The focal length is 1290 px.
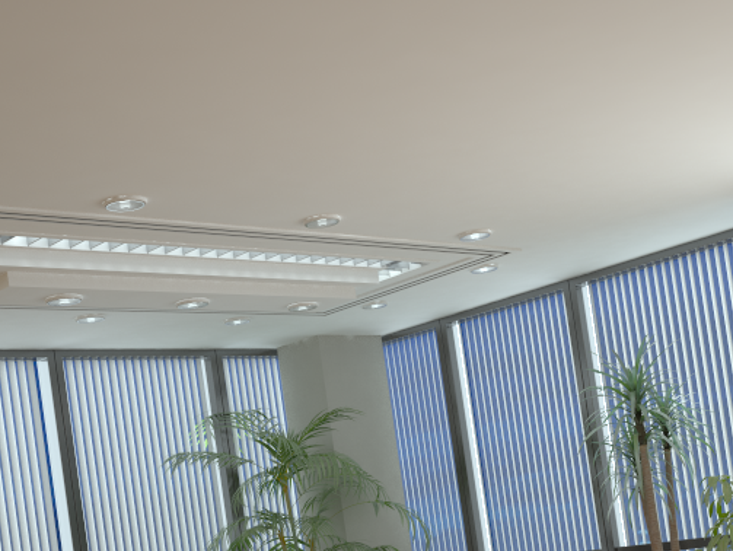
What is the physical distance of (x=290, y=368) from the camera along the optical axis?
39.6ft

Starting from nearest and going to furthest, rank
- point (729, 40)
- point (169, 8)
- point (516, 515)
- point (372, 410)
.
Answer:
point (169, 8)
point (729, 40)
point (516, 515)
point (372, 410)

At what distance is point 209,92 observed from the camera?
5477 mm

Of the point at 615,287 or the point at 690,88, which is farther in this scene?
the point at 615,287

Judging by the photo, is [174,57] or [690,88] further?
[690,88]

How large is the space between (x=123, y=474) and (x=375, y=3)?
7.03 metres

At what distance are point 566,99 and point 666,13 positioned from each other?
945 mm

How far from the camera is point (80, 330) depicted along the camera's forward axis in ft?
33.0

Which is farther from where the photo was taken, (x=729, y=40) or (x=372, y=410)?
(x=372, y=410)

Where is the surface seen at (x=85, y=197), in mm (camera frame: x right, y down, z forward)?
(-1406, -375, 6671)

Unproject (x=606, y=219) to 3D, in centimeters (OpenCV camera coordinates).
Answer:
(162, -37, 877)

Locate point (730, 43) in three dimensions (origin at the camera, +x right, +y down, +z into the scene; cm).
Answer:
(158, -99, 573)

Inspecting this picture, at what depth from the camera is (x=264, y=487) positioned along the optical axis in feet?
37.0

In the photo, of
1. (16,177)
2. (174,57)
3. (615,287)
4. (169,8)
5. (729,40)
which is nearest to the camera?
(169,8)

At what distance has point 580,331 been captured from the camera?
1065cm

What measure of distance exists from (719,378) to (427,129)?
4.51 m

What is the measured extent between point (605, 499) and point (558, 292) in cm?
181

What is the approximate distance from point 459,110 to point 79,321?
4.42 metres

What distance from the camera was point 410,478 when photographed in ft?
40.2

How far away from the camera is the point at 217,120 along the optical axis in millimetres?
5819

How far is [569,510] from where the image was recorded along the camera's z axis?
10.8 meters

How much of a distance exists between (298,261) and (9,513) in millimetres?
3364

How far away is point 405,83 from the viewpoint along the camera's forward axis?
569 centimetres
